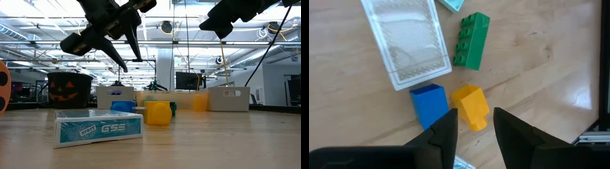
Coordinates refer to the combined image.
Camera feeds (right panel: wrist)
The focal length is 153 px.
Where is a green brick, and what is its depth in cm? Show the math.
Position in the image: (471, 41)
Endpoints: (465, 67), (477, 12)
Apparent size = √((477 - 465)² + (67 - 12)²) = 56 px
Actual size ≈ 6.3 cm
Depth = focal length × actual size / apparent size = 153 × 6.3 / 56 = 17.2 cm
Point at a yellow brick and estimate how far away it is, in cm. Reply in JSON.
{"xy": [470, 105], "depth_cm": 18.1}
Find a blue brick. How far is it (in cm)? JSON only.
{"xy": [429, 104], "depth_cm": 15.6}
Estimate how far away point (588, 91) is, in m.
0.392
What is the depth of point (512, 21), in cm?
23.6
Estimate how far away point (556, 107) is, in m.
0.328
